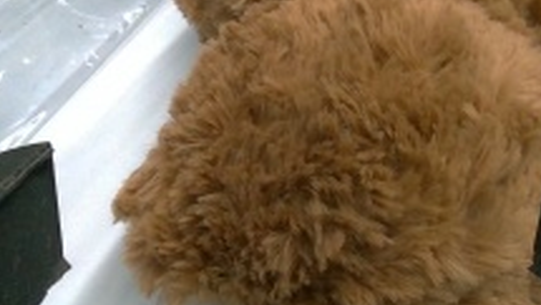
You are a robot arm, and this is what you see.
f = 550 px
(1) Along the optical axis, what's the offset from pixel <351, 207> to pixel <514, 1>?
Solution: 0.028 meters
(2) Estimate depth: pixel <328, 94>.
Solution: 0.129 meters
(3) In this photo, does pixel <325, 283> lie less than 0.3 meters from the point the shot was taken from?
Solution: yep
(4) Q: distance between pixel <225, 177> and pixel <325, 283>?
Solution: 0.037 meters
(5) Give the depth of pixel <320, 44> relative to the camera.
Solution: 0.141 meters
